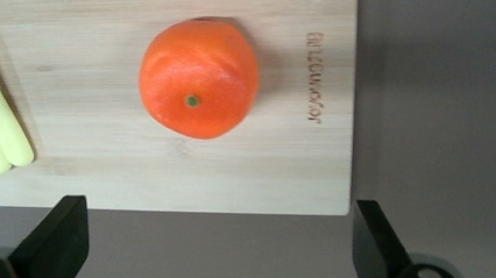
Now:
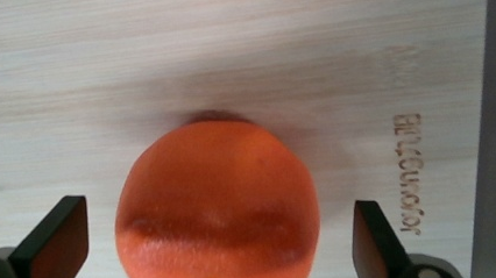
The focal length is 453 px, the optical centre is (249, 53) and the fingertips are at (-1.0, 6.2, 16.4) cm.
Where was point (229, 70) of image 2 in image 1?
out of view
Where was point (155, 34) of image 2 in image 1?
out of view
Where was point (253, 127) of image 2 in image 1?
[226, 25]
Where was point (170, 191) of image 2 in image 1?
[176, 46]
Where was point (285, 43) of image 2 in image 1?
out of view
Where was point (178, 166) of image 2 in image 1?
[182, 34]
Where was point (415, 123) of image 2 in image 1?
[319, 39]
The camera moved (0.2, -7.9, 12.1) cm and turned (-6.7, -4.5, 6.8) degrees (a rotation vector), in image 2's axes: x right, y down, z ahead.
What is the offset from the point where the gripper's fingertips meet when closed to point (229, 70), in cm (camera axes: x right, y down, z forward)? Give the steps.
In image 1: out of view, so can't triangulate
Depth by eye: about 17.2 cm
Right of the camera = (x - centre x) * depth / focal length = (229 - 249) * 17.2 / 453 = -0.8 cm
Down from the camera = (y - centre y) * depth / focal length = (70 - 53) * 17.2 / 453 = 0.6 cm
Offset = (right, down, depth) - fingertips = (-0.8, 0.6, 17.2) - (-1.0, 6.2, 16.4) = (0.2, -5.6, 0.8) cm
Would closing now pinch that exact spot? no
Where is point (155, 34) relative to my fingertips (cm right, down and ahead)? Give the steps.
In image 1: out of view, so can't triangulate
Depth by eye: about 16.7 cm
Right of the camera = (x - centre x) * depth / focal length = (155 - 249) * 16.7 / 453 = -3.5 cm
Down from the camera = (y - centre y) * depth / focal length = (34 - 53) * 16.7 / 453 = -0.7 cm
Offset = (right, down, depth) - fingertips = (-3.5, -0.7, 16.7) - (-1.0, 6.2, 16.4) = (-2.5, -6.9, 0.3) cm
Would closing now pinch that exact spot? no
